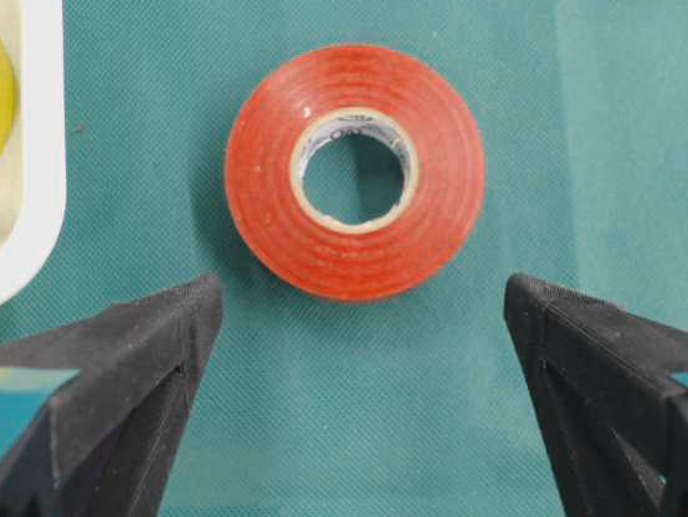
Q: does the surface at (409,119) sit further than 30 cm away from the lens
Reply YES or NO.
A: NO
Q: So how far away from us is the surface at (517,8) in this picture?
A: Roughly 25.1 cm.
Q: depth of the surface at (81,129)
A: 24.2 cm, roughly.
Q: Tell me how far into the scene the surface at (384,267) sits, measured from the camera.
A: 21.9 cm, roughly.
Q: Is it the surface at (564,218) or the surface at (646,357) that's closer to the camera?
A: The surface at (646,357), I think.
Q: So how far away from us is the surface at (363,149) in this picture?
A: I'd estimate 24.3 cm.
